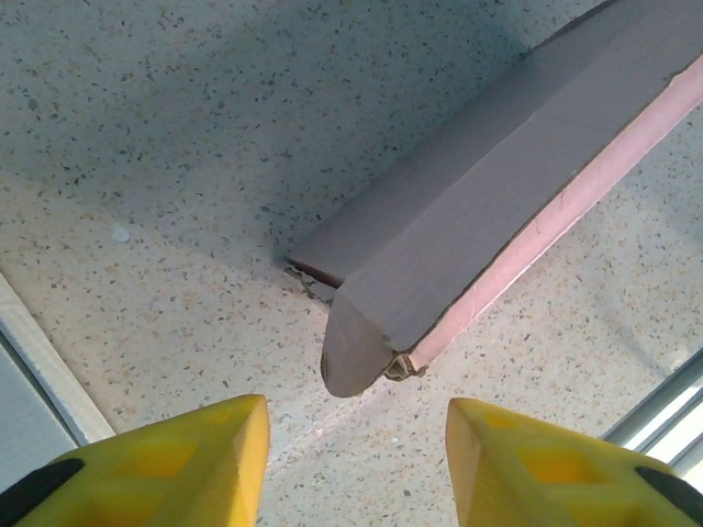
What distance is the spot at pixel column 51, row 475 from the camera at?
2.4 inches

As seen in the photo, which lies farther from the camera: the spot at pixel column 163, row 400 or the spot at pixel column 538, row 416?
the spot at pixel column 538, row 416

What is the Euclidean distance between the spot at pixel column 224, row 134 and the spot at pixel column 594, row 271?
9.9 inches

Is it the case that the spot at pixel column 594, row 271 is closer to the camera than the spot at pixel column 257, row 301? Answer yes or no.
no

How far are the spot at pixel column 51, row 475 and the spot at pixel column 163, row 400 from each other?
7.0 inches

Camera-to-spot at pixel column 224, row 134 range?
8.8 inches

